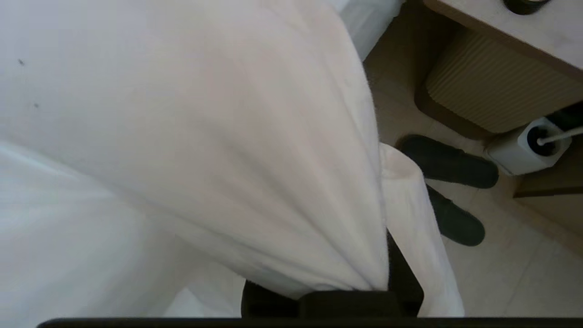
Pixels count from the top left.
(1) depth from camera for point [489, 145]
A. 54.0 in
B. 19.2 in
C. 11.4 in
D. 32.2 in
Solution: D.
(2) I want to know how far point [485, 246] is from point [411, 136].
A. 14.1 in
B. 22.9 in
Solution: A.
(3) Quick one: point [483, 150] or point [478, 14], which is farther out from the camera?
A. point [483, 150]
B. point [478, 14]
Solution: A.
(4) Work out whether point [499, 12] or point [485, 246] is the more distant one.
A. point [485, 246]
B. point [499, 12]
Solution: A.
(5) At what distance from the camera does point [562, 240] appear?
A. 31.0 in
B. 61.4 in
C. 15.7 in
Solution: A.
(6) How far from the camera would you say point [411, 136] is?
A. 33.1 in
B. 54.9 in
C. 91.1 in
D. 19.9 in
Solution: A.
